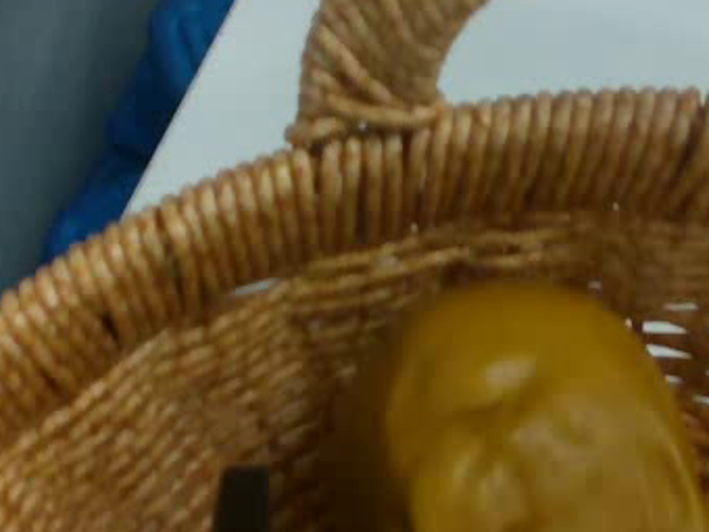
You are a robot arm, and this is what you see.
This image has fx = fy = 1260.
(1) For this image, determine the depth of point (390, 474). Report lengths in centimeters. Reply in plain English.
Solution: From where the picture was taken, point (390, 474) is about 17.4 cm away.
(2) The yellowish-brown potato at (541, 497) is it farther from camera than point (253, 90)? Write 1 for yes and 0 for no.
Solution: 0
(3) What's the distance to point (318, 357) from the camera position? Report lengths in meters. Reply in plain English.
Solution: The range from the camera to point (318, 357) is 0.207 m.
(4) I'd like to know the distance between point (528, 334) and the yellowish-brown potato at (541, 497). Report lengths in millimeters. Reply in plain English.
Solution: Taking depth into account, point (528, 334) and the yellowish-brown potato at (541, 497) are 23 mm apart.
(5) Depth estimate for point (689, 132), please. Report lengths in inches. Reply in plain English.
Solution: Point (689, 132) sits 6.8 in from the camera.
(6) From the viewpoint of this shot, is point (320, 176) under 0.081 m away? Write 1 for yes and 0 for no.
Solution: 0
